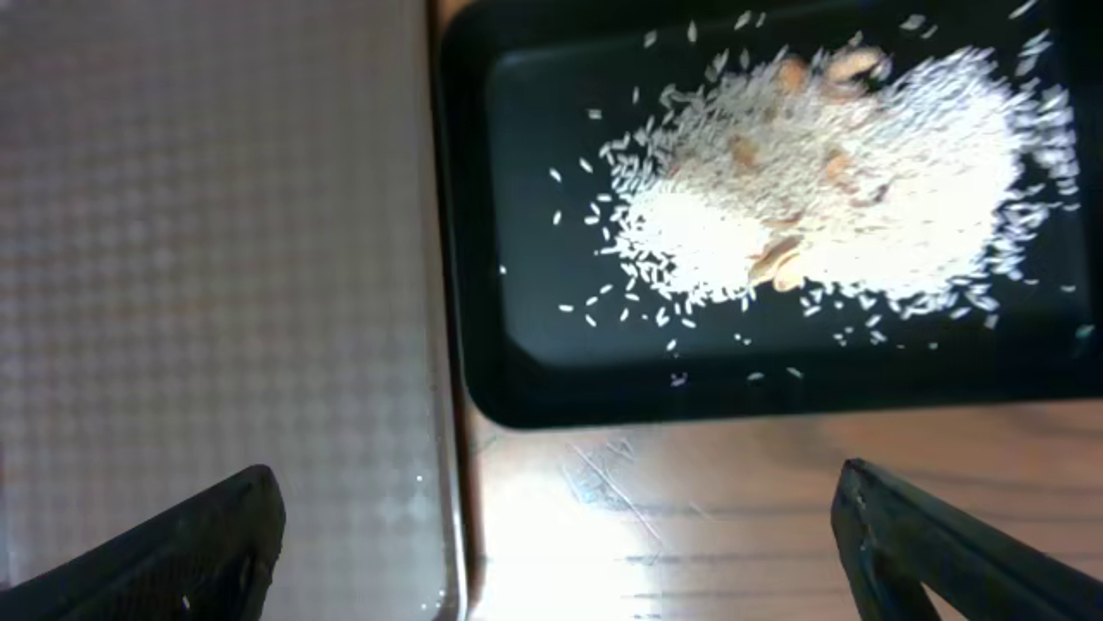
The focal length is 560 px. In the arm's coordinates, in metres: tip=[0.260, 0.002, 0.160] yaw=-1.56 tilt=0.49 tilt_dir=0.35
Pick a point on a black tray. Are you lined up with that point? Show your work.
Black tray: at (545, 59)
Where the gripper would land: (611, 392)
Gap right in the picture ~ -0.032 m
Gap up in the picture ~ 0.159 m
Picture right, in the arm's axes = (cos(yaw), sin(yaw)) = (cos(-1.56), sin(-1.56)) = (0.011, -1.000)
Picture up, in the arm's axes = (-sin(yaw), cos(yaw)) = (1.000, 0.011)
Move = gap right * picture right + gap up * picture up = -0.032 * (0.011, -1.000) + 0.159 * (1.000, 0.011) = (0.159, 0.034) m
New position = tip + move = (0.260, 0.002) + (0.159, 0.034) = (0.419, 0.036) m
Length of the move = sqrt(0.159**2 + 0.034**2) = 0.163 m
Lined up (within 0.02 m)? 0.163 >= 0.02, so no
